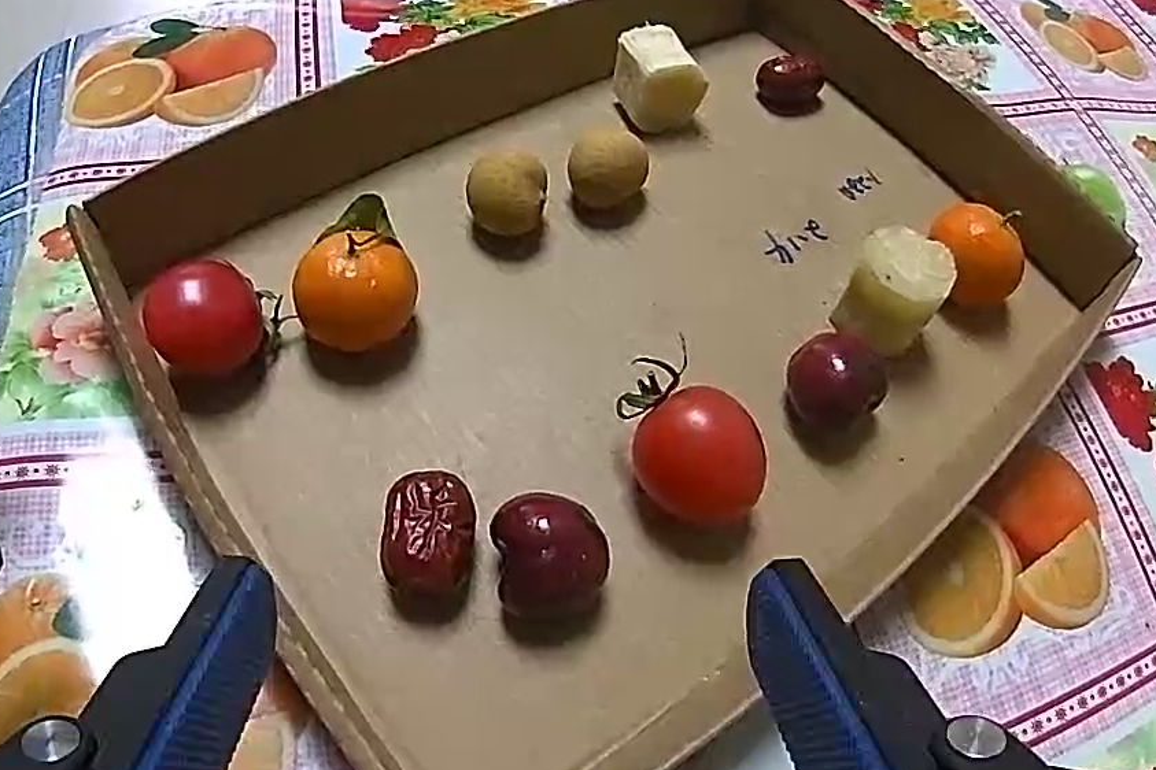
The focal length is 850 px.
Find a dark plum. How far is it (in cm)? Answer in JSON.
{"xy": [549, 550], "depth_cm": 18.4}
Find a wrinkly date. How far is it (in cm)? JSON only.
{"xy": [425, 532], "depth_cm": 19.0}
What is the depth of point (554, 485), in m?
0.218
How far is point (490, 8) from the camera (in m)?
0.350
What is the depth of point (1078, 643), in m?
0.197
